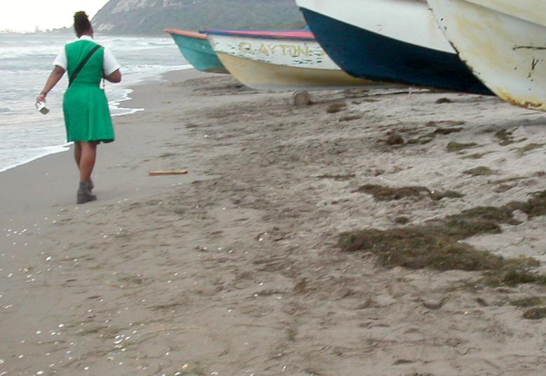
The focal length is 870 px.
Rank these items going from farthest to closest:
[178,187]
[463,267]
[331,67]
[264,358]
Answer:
[331,67]
[178,187]
[463,267]
[264,358]

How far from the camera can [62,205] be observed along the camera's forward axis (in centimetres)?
701

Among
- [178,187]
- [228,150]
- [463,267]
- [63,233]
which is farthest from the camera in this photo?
[228,150]

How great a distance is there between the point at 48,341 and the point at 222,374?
1.01 meters

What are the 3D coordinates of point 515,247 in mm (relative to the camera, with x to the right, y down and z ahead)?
(1338, 327, 4669)

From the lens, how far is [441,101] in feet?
37.6

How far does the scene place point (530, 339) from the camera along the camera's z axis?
335cm

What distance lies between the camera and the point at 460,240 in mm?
4894

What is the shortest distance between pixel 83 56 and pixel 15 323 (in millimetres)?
3221

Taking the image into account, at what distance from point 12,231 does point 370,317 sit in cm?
328

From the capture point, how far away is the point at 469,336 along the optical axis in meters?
3.48

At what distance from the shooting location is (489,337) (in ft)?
11.3

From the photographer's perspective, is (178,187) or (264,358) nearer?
(264,358)

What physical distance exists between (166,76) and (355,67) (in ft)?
50.4

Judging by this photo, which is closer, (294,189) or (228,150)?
(294,189)

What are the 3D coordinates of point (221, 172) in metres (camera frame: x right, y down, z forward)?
(-0.46, -0.13, 8.04)

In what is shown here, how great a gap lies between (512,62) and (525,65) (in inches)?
3.5

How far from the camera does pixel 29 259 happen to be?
18.0 ft

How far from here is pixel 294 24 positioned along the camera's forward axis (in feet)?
235

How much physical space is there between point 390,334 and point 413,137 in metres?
5.37

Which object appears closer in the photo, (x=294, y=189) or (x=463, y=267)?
(x=463, y=267)

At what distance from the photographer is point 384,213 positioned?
19.0 feet

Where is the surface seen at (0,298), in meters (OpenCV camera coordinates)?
(-1.43, 0.59, 4.75)
